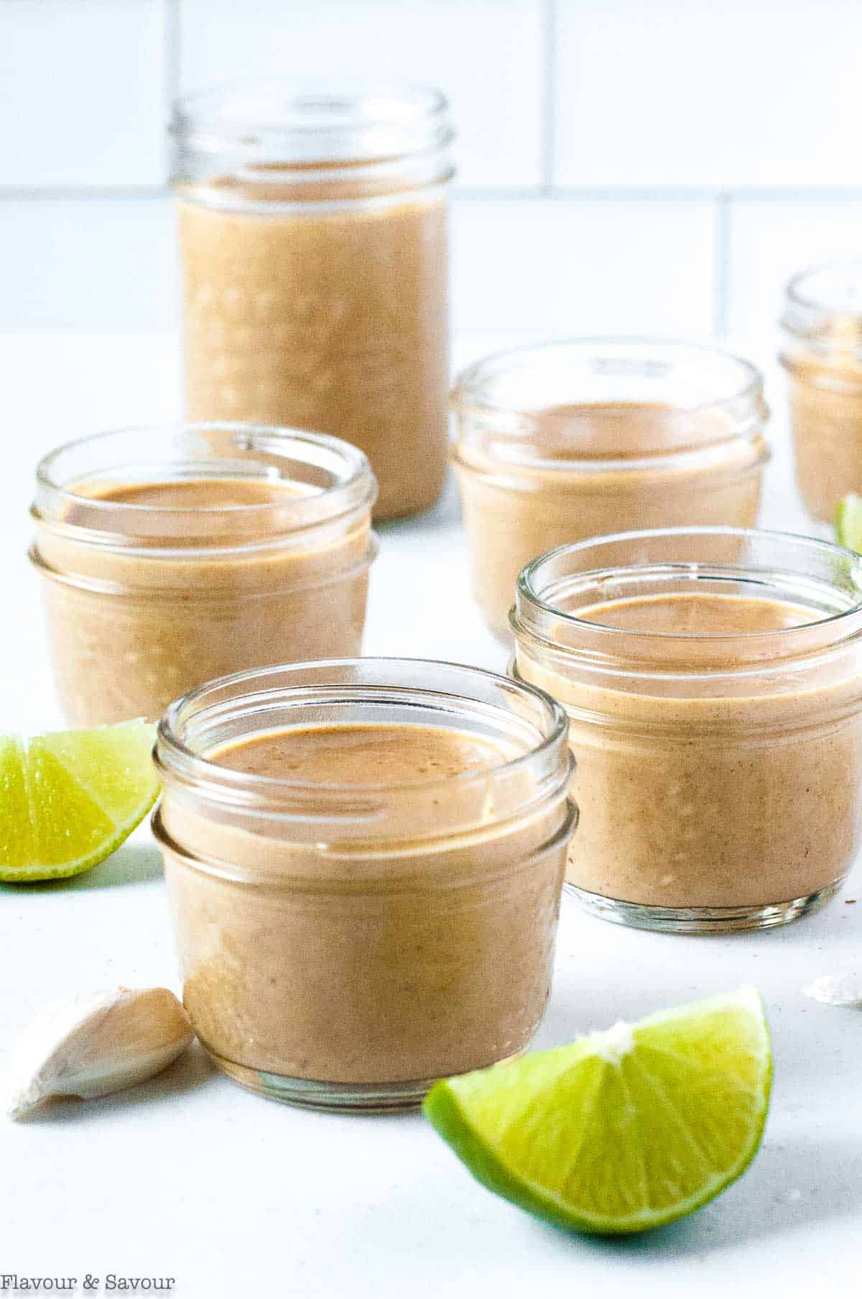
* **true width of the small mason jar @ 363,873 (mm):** 71
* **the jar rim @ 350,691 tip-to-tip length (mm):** 68
